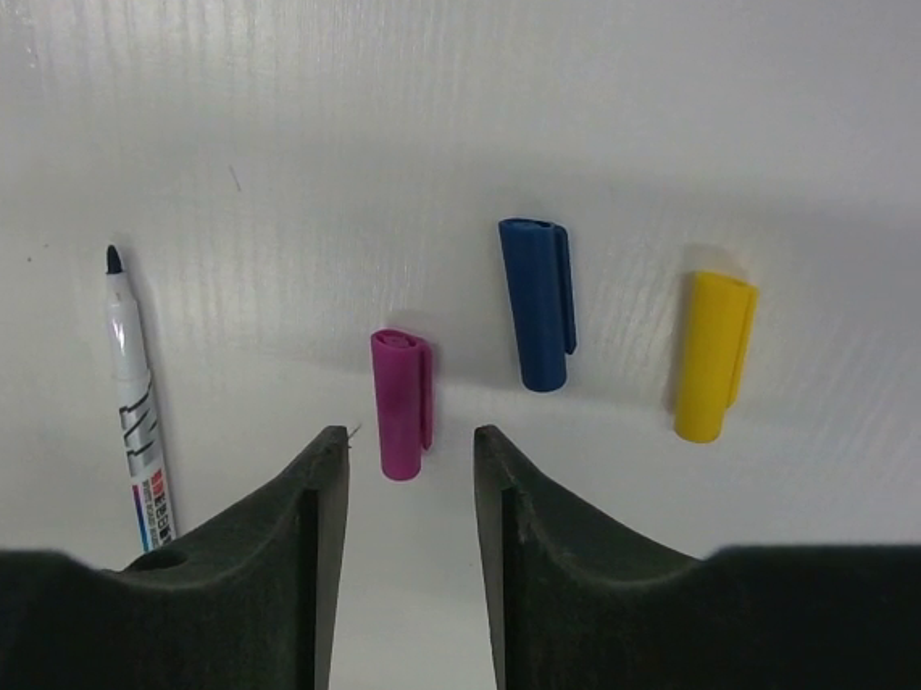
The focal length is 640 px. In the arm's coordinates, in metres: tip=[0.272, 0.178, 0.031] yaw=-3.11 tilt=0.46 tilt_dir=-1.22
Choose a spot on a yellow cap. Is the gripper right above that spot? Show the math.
Yellow cap: pixel (721, 305)
Spot straight below the gripper: (419, 409)
Gap right in the picture ≈ 0.067 m
Gap up in the picture ≈ 0.032 m
Picture right, in the arm's axes = (cos(yaw), sin(yaw)) = (cos(-3.11), sin(-3.11)) = (-1.000, -0.032)
Picture up, in the arm's axes = (-sin(yaw), cos(yaw)) = (0.032, -1.000)
Move = gap right * picture right + gap up * picture up = 0.067 * (-1.000, -0.032) + 0.032 * (0.032, -1.000) = (-0.066, -0.034) m
New position = tip + move = (0.272, 0.178) + (-0.066, -0.034) = (0.206, 0.144) m
Distance to move = sqrt((-0.066)^2 + (-0.034)^2) = 0.074 m
Lined up (within 0.02 m)? 0.074 >= 0.02, so no
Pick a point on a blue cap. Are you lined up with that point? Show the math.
Blue cap: pixel (536, 249)
Spot straight below the gripper: (419, 409)
Gap right in the picture ≈ 0.026 m
Gap up in the picture ≈ 0.043 m
Picture right, in the arm's axes = (cos(yaw), sin(yaw)) = (cos(-3.11), sin(-3.11)) = (-1.000, -0.032)
Picture up, in the arm's axes = (-sin(yaw), cos(yaw)) = (0.032, -1.000)
Move = gap right * picture right + gap up * picture up = 0.026 * (-1.000, -0.032) + 0.043 * (0.032, -1.000) = (-0.025, -0.044) m
New position = tip + move = (0.272, 0.178) + (-0.025, -0.044) = (0.247, 0.134) m
Distance to move = sqrt((-0.025)^2 + (-0.044)^2) = 0.051 m
Lined up (within 0.02 m)? 0.051 >= 0.02, so no
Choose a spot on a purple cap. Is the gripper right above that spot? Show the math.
Purple cap: pixel (402, 358)
Spot straight below the gripper: (419, 409)
Gap right in the picture ≈ -0.004 m
Gap up in the picture ≈ 0.015 m
Picture right, in the arm's axes = (cos(yaw), sin(yaw)) = (cos(-3.11), sin(-3.11)) = (-1.000, -0.032)
Picture up, in the arm's axes = (-sin(yaw), cos(yaw)) = (0.032, -1.000)
Move = gap right * picture right + gap up * picture up = -0.004 * (-1.000, -0.032) + 0.015 * (0.032, -1.000) = (0.004, -0.015) m
New position = tip + move = (0.272, 0.178) + (0.004, -0.015) = (0.276, 0.163) m
Distance to move = sqrt(0.004^2 + (-0.015)^2) = 0.016 m
Lined up (within 0.02 m)? 0.016 < 0.02, so yes
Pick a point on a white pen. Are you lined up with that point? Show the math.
White pen: pixel (137, 411)
Spot straight below the gripper: (419, 409)
Gap right in the picture ≈ -0.079 m
Gap up in the picture ≈ -0.007 m
Picture right, in the arm's axes = (cos(yaw), sin(yaw)) = (cos(-3.11), sin(-3.11)) = (-1.000, -0.032)
Picture up, in the arm's axes = (-sin(yaw), cos(yaw)) = (0.032, -1.000)
Move = gap right * picture right + gap up * picture up = -0.079 * (-1.000, -0.032) + (-0.007) * (0.032, -1.000) = (0.079, 0.010) m
New position = tip + move = (0.272, 0.178) + (0.079, 0.010) = (0.351, 0.188) m
Distance to move = sqrt(0.079^2 + 0.010^2) = 0.080 m
Lined up (within 0.02 m)? 0.080 >= 0.02, so no
